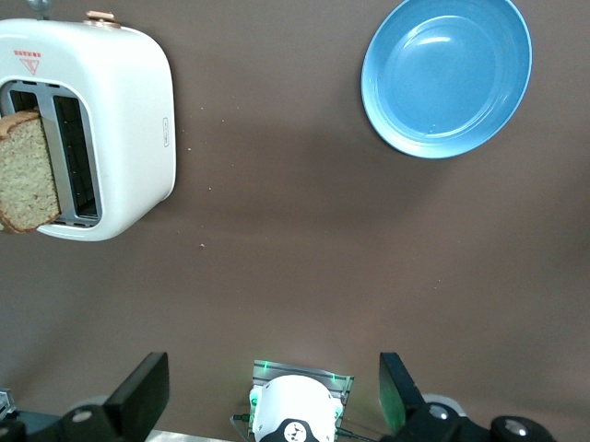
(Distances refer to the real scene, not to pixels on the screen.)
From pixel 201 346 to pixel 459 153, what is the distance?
0.560 m

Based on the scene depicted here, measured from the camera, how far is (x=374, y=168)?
0.509 meters

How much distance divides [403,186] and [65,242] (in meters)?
0.561

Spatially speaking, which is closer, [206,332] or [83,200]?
[83,200]

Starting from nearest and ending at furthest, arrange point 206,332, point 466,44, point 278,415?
point 466,44
point 278,415
point 206,332

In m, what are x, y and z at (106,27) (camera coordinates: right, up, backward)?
(-0.217, 0.224, -0.400)

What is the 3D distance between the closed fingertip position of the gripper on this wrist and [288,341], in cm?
52.1

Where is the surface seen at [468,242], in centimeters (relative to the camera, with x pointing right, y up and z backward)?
(26.3, -2.8, -54.9)

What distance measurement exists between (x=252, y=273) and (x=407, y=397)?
0.502 meters

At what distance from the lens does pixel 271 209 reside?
0.549 metres

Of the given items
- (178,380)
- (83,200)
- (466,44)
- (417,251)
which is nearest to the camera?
(83,200)

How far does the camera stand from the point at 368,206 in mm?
536

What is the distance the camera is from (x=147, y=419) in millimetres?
130

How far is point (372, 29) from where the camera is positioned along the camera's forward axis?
1.424 feet

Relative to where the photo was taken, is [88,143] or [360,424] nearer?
[88,143]

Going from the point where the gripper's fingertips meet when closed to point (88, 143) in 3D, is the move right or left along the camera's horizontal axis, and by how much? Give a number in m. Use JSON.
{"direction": "left", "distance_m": 0.200}

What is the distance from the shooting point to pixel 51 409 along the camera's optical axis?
0.802 meters

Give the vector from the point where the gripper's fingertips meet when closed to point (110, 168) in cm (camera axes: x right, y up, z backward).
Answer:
(-18.3, 12.0, -20.1)

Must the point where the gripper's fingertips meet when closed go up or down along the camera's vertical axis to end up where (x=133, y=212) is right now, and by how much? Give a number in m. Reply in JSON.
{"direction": "up", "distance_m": 0.077}

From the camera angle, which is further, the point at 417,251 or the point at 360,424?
the point at 360,424

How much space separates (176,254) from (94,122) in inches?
11.61

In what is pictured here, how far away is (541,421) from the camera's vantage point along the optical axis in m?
0.702

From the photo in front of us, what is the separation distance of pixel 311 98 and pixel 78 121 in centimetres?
27.5

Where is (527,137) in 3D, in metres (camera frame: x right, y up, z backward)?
(0.308, 0.117, -0.475)

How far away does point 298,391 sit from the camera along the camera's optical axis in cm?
65.8

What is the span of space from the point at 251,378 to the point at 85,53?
0.612 meters

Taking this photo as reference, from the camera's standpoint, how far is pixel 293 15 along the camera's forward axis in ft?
1.424
